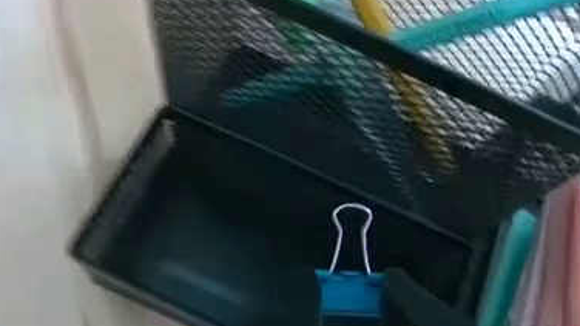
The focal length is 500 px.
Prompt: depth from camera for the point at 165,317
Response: 16.2 centimeters

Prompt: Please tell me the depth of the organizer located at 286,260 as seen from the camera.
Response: 17.1 centimeters

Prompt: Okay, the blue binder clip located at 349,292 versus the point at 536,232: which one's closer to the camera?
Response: the blue binder clip located at 349,292

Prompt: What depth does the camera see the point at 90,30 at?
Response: 20.4 centimeters

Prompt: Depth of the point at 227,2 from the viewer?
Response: 10.9 centimeters

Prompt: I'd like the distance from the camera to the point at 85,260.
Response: 15.9 centimeters

